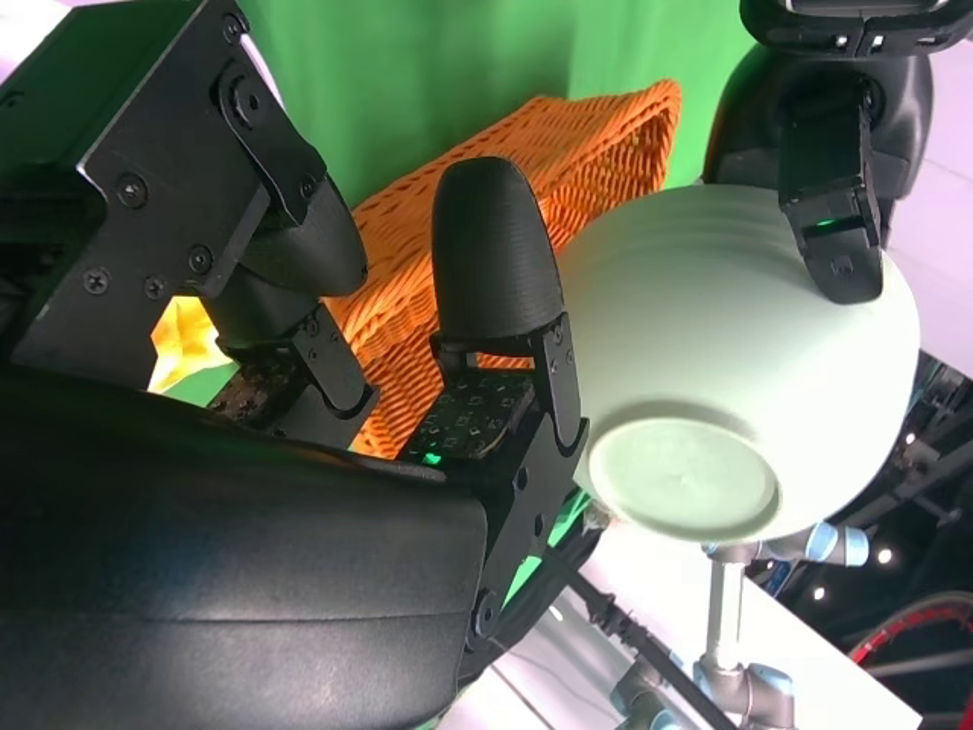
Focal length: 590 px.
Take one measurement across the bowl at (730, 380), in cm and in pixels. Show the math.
Real span ≈ 17.4 cm
Opposite edges: (730, 187), (760, 537)
Span in the image = √((760 - 730)² + (537 - 187)²) = 351 px
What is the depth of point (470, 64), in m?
0.36
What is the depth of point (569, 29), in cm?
41.6
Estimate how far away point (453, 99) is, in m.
0.37
